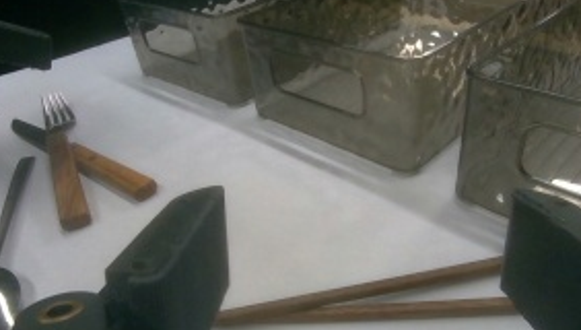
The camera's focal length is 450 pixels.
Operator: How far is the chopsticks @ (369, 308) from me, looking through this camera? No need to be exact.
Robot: Around 19 centimetres.
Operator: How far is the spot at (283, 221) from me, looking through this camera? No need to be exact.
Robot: Around 26 centimetres.
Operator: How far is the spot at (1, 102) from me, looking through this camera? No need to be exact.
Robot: Around 45 centimetres.
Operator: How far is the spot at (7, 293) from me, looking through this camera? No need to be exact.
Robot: Around 23 centimetres.
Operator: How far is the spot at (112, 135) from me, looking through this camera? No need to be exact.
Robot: Around 37 centimetres.
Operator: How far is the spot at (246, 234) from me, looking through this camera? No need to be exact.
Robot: Around 25 centimetres.
